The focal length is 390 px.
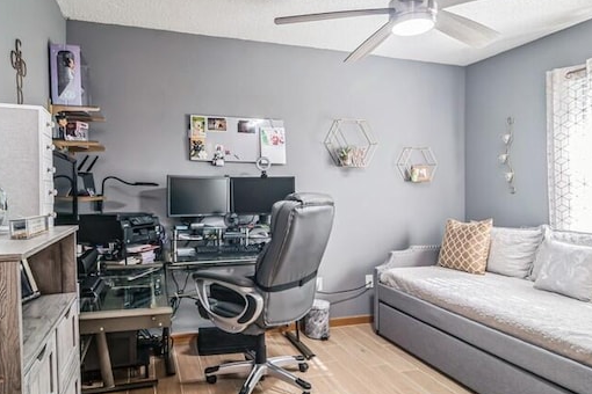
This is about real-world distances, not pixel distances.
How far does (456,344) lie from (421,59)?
8.39 ft

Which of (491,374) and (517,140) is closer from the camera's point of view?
(491,374)

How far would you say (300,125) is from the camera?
3344 mm

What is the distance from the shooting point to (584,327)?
6.49ft

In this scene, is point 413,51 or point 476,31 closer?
point 476,31

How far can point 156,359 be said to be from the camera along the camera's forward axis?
8.71ft

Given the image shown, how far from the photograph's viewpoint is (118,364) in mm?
2396

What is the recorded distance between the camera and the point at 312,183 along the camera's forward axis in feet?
11.1

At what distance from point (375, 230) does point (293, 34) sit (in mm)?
1848

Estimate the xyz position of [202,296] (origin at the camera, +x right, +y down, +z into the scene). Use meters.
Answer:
(-0.53, 0.56, 2.17)

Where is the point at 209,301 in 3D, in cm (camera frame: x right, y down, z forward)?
(-50, 61, 224)

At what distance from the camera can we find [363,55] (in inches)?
97.8

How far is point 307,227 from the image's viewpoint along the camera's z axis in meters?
2.01

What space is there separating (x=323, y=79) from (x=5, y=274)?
305cm

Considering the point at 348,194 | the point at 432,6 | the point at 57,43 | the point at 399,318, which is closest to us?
the point at 432,6

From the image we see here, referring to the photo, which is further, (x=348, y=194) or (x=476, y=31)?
(x=348, y=194)

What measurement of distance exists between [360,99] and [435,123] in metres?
0.85

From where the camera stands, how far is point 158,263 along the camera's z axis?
2.53 m

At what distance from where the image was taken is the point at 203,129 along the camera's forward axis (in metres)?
3.03

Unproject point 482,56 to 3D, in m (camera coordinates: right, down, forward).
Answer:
(1.71, -1.30, 3.68)

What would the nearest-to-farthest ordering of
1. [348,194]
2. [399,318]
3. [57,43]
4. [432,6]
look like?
1. [432,6]
2. [57,43]
3. [399,318]
4. [348,194]

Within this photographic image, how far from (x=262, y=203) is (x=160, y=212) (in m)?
0.79

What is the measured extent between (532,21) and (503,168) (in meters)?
1.23
